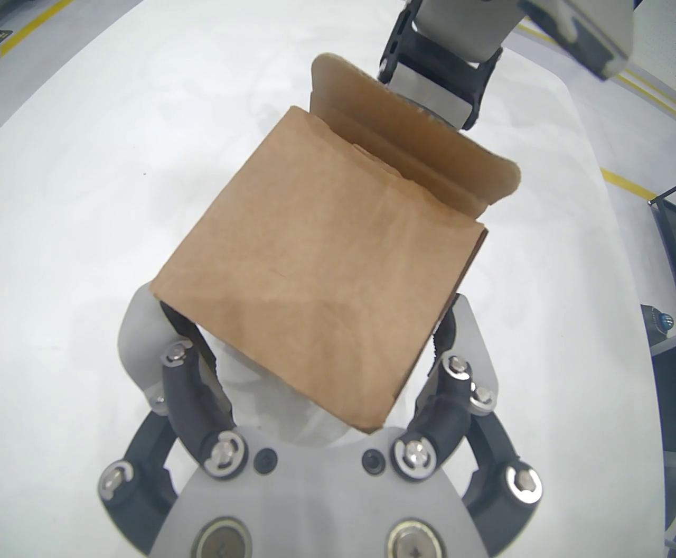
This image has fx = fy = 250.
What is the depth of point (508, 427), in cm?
15.7
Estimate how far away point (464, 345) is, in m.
0.09
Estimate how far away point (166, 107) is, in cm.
19.8
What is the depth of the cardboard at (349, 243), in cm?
9.2
